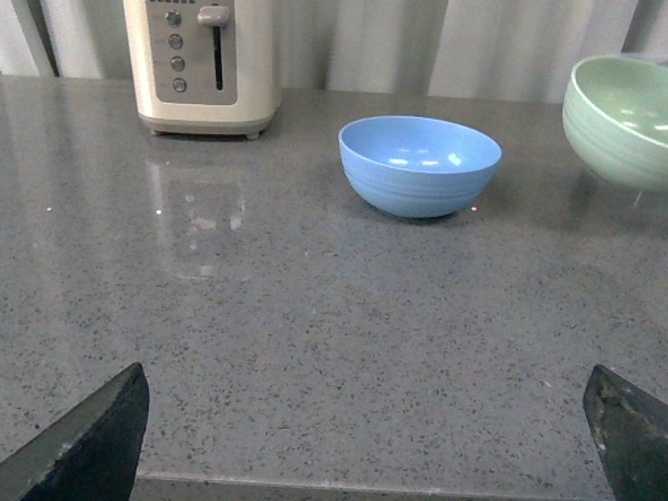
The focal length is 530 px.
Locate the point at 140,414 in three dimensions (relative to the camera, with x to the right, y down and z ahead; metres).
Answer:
(-0.036, 0.030, 0.093)

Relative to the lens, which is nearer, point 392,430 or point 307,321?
point 392,430

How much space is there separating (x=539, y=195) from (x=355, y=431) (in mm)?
351

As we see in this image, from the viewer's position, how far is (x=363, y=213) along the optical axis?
44.8 cm

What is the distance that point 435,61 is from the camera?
2.608ft

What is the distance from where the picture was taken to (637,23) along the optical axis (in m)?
0.78

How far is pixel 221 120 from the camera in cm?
55.2

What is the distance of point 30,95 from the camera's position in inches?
28.38

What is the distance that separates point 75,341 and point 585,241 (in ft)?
1.25

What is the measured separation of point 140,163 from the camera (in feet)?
1.71

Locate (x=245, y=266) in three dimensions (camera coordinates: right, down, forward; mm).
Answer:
(-62, 11, 365)

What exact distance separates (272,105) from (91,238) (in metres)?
0.27

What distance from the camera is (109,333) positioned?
0.962 feet

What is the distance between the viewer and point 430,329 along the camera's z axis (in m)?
0.32

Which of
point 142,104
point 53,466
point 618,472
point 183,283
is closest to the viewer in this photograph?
point 53,466

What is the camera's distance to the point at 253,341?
0.29 metres

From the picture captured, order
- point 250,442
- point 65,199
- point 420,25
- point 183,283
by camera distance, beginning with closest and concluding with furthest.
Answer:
point 250,442 → point 183,283 → point 65,199 → point 420,25

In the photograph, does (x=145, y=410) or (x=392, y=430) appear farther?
(x=392, y=430)

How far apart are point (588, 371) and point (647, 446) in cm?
22.8

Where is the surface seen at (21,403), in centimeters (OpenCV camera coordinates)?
(-15.1, 7.4, 24.3)

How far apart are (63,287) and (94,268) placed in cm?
2.7

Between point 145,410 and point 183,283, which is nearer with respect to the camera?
point 145,410

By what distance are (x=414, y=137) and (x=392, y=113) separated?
9.42 inches
